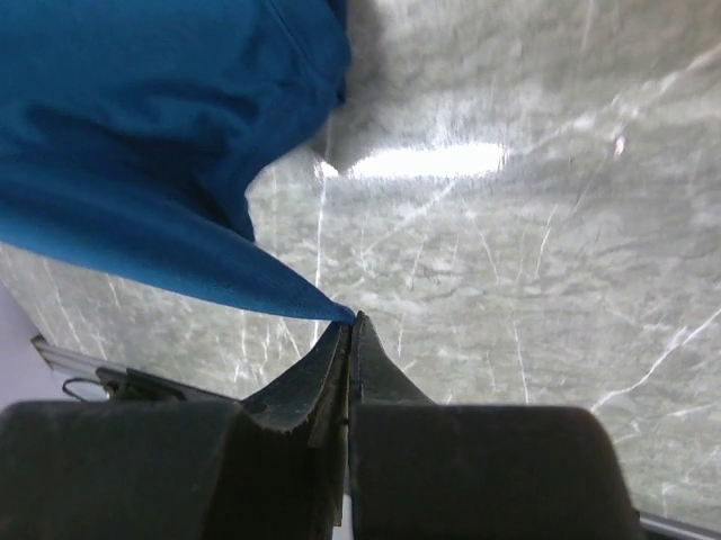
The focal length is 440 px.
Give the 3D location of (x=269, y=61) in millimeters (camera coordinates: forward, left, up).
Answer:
(235, 53, 110)

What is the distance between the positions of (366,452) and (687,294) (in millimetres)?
256

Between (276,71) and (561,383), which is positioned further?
(561,383)

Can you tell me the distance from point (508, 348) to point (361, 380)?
234 millimetres

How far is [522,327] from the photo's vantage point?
28.6cm

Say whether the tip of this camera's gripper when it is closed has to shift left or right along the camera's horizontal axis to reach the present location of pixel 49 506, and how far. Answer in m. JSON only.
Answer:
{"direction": "left", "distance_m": 0.016}

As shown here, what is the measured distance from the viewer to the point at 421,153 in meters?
0.253

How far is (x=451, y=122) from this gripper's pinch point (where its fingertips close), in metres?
0.138

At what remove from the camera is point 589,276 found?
24.6cm

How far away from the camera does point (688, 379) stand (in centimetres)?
25.2

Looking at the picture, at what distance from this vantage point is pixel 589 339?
267 mm

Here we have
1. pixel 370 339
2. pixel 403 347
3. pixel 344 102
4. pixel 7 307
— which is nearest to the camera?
pixel 370 339

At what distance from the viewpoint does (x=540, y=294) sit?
267 mm

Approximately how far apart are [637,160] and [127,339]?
0.607m

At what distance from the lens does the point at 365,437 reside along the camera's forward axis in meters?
0.032

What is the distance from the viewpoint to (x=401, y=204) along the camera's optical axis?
0.278 metres

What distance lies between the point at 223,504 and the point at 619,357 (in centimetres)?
28.5

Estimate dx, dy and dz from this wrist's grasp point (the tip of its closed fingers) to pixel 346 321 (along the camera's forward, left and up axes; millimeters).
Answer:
(-15, 2, 2)

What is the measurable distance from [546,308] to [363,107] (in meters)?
0.163

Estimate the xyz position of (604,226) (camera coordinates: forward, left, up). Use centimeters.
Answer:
(22.8, -12.2, 2.1)

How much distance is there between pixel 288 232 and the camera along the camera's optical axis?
0.337 metres

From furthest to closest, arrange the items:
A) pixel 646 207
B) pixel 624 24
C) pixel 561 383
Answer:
pixel 561 383, pixel 646 207, pixel 624 24

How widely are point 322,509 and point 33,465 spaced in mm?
47

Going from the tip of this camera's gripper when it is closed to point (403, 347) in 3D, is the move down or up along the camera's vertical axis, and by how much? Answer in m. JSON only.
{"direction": "down", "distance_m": 0.044}

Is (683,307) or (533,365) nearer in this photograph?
(683,307)

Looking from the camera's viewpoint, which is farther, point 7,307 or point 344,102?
point 7,307

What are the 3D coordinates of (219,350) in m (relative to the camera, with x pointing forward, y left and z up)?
(0.488, 0.166, -0.091)
